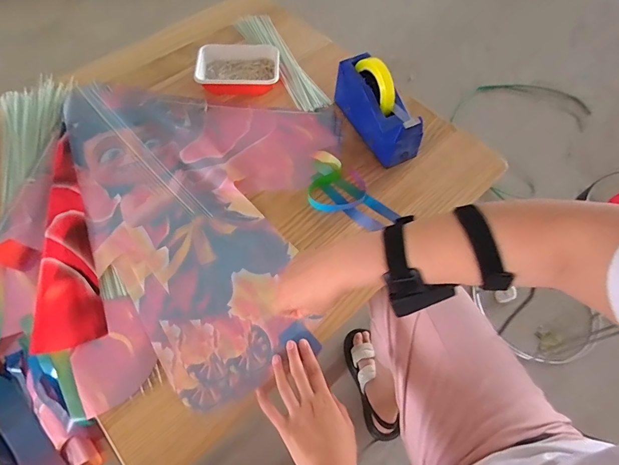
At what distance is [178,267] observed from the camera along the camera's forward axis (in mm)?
569

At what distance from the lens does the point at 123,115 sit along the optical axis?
71.7 cm

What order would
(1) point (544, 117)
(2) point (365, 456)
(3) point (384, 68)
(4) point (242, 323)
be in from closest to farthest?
(4) point (242, 323), (3) point (384, 68), (2) point (365, 456), (1) point (544, 117)

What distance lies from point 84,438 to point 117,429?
7.0 cm

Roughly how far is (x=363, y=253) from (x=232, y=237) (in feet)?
0.952

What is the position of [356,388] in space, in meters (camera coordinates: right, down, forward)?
(0.123, 0.410, 0.969)

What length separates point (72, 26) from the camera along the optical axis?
1.731 m

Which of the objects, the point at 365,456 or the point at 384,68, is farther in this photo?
the point at 365,456

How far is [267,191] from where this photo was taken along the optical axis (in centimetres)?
65.2

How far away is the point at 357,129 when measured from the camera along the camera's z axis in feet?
2.334

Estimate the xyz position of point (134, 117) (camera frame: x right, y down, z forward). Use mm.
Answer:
(-339, -224, 717)

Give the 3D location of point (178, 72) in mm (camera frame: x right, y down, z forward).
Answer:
(-281, -342, 791)

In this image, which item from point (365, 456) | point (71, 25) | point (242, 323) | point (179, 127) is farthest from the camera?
point (71, 25)

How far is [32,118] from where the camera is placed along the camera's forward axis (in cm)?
69.8

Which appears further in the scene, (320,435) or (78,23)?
(78,23)

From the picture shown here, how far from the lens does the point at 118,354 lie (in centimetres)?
51.6

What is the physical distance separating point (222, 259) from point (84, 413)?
27.4 centimetres

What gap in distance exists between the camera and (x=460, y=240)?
32.9cm

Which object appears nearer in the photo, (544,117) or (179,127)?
(179,127)

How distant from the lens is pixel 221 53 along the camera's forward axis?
2.580ft

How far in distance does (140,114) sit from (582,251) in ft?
2.420

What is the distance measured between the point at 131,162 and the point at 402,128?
0.476 meters

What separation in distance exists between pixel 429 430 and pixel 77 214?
618 mm
